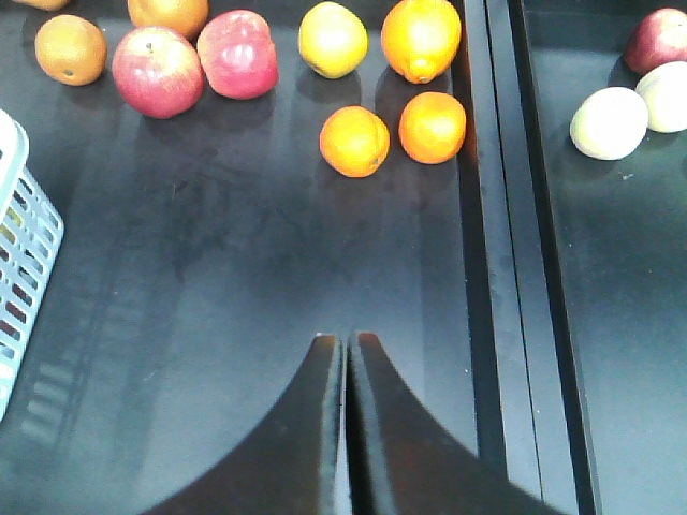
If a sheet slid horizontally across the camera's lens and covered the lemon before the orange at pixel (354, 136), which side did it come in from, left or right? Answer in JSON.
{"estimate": "right"}

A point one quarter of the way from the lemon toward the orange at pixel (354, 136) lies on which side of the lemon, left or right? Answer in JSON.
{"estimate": "left"}

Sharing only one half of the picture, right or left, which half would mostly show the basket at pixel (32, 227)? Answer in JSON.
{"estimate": "left"}

